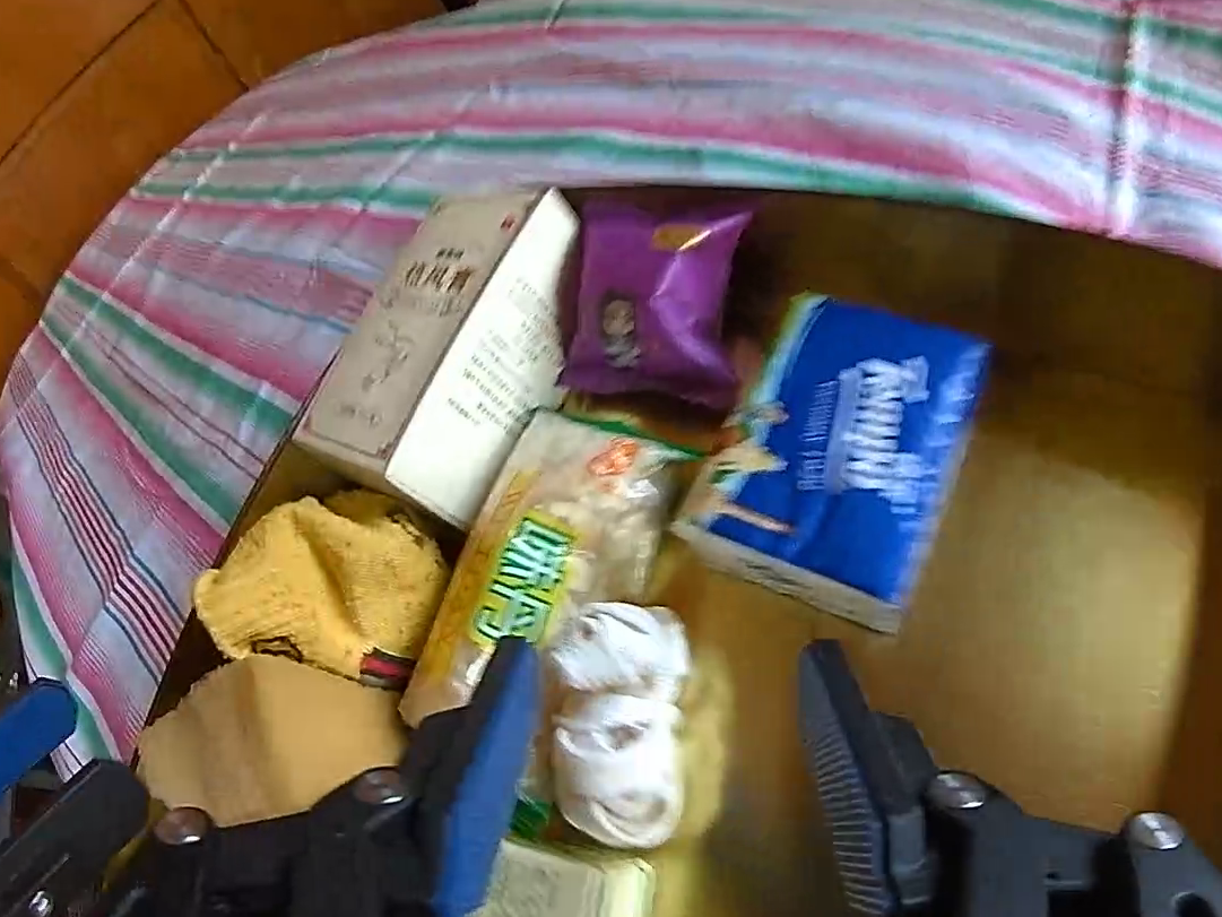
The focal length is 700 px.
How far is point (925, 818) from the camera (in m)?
0.070
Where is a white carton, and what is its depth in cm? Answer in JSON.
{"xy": [434, 370], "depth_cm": 17.3}
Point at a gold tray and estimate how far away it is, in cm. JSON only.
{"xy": [1178, 495], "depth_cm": 15.5}
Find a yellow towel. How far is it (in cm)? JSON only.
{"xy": [321, 585], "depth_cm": 16.0}
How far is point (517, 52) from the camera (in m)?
0.385
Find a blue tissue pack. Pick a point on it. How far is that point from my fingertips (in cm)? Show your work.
Where the fingertips would meet: at (671, 664), depth ≈ 12.9 cm
Blue tissue pack: at (841, 459), depth ≈ 15.1 cm
Forward = object depth − fingertip depth = 15.1 − 12.9 = 2.2 cm
Right of the fingertips ≈ 3.8 cm
Down from the fingertips ≈ -3.9 cm
Straight-line distance = √(forward² + right² + down²) = √(2.2² + 3.8² + (-3.9)²) = 5.9 cm
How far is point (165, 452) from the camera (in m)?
0.302
